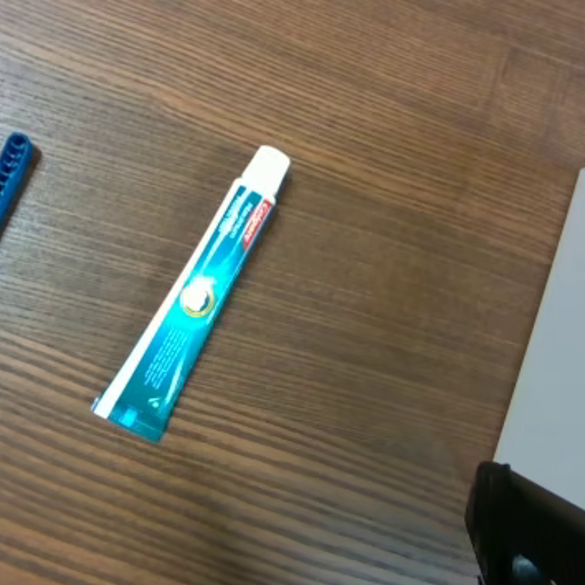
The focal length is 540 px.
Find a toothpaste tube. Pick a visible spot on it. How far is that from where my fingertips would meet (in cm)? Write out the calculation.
Where the fingertips would meet: pixel (208, 488), depth ≈ 9.5 cm
Toothpaste tube: pixel (134, 404), depth ≈ 24.5 cm
Forward = object depth − fingertip depth = 24.5 − 9.5 = 15.0 cm
Right of the fingertips ≈ -3.5 cm
Down from the fingertips ≈ 1.4 cm
Total distance = √(forward² + right² + down²) = √(15.0² + (-3.5)² + 1.4²) = 15.5 cm
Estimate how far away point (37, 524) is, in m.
0.25
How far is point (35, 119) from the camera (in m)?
0.25
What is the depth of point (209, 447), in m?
0.26
